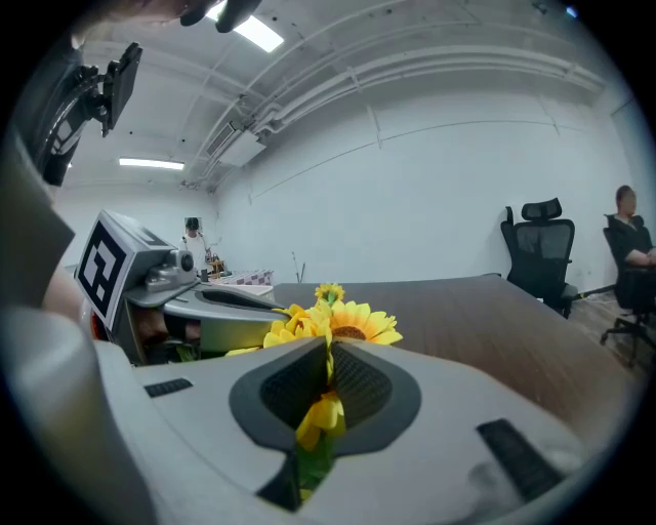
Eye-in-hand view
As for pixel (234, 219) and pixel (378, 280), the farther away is pixel (234, 219).
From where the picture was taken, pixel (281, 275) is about 2.6 m away.
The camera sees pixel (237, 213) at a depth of 3.0 m.
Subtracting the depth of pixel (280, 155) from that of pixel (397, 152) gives -0.8 m.
